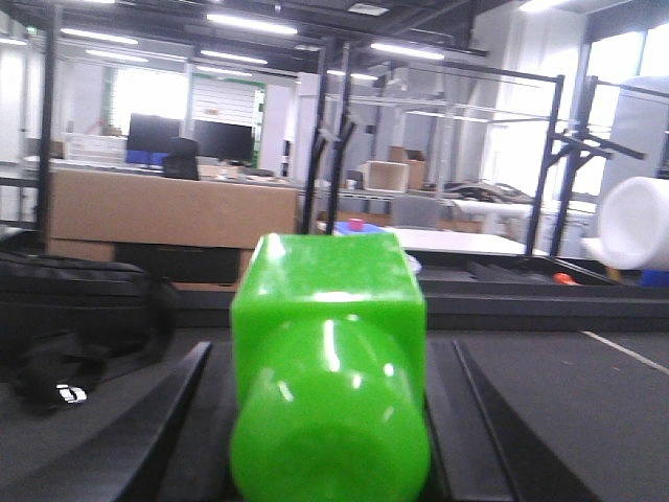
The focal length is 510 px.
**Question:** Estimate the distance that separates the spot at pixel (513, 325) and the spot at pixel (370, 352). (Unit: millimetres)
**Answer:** approximately 1196 millimeters

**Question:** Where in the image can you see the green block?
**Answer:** (328, 417)

